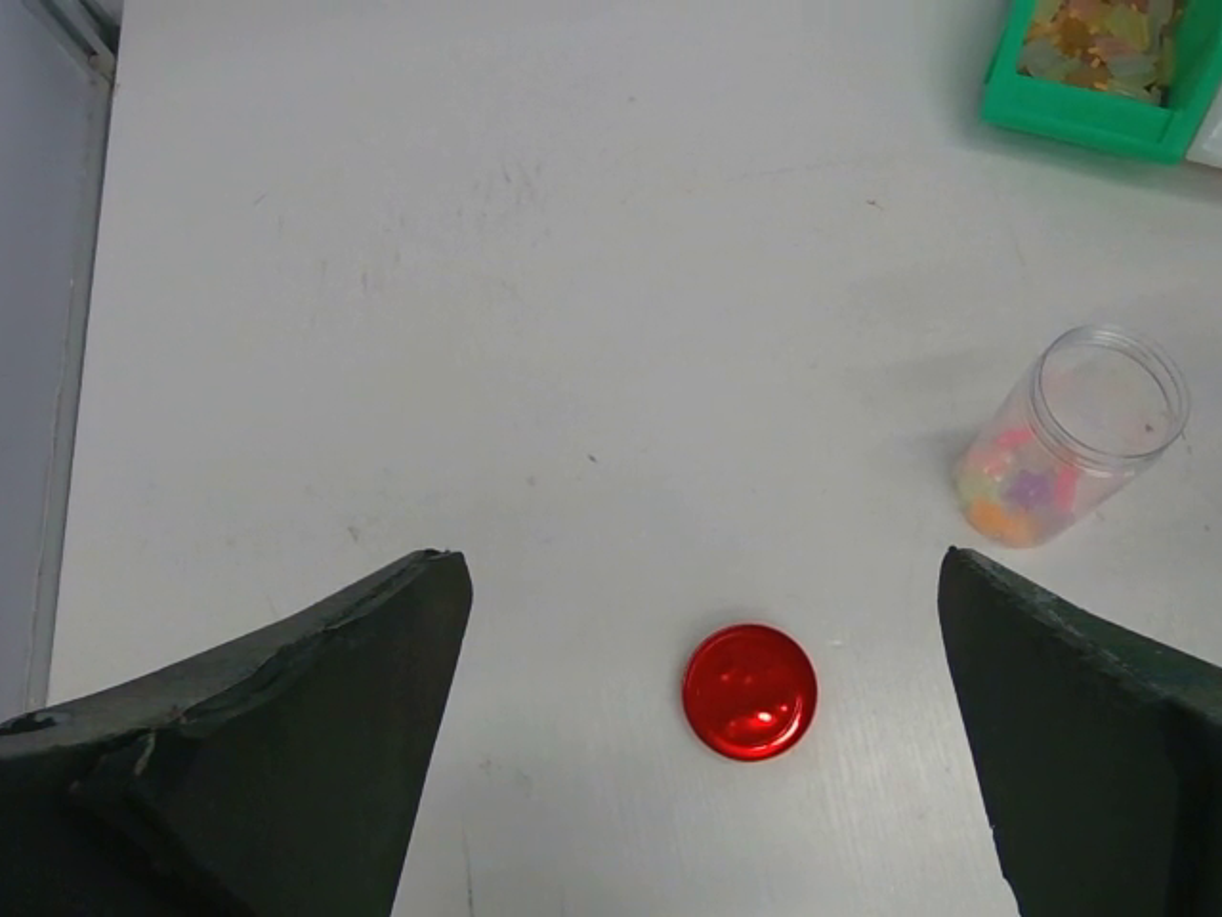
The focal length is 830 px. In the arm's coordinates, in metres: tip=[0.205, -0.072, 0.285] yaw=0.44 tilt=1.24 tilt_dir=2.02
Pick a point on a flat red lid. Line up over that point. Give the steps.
Flat red lid: pixel (749, 692)
Spot straight below the gripper: (715, 703)
Offset right in the image ≈ 0.016 m
Offset up in the image ≈ 0.005 m
Image right, in the arm's axes = (cos(yaw), sin(yaw)) = (cos(0.44), sin(0.44)) = (0.905, 0.426)
Image up, in the arm's axes = (-sin(yaw), cos(yaw)) = (-0.426, 0.905)
Move = offset right · image right + offset up · image up = 0.016 · (0.905, 0.426) + 0.005 · (-0.426, 0.905) = (0.012, 0.011) m
Goal = tip + move = (0.205, -0.072) + (0.012, 0.011) = (0.217, -0.061) m
Length of the move = √(0.012² + 0.011²) = 0.016 m
Lined up already (within 0.02 m)? 0.016 < 0.02, so yes
